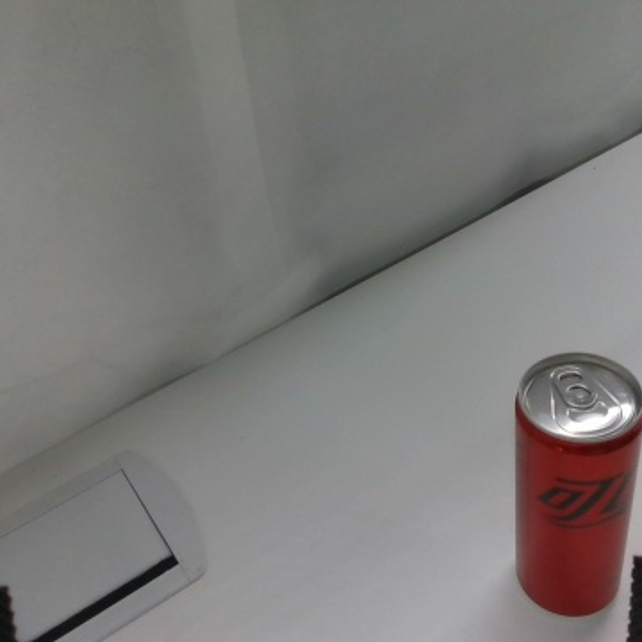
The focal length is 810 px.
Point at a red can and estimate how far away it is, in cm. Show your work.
Position in the image: (578, 393)
Edge pixels: (516, 484), (633, 484)
Span in pixels = 633 - 516 = 117 px
True span ~ 4.9 cm
Distance = focal length * true span / span in pixels = 810 * 4.9 / 117 = 33.9 cm
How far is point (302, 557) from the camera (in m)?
0.468
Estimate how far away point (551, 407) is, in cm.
32.8
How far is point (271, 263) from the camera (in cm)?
60.2
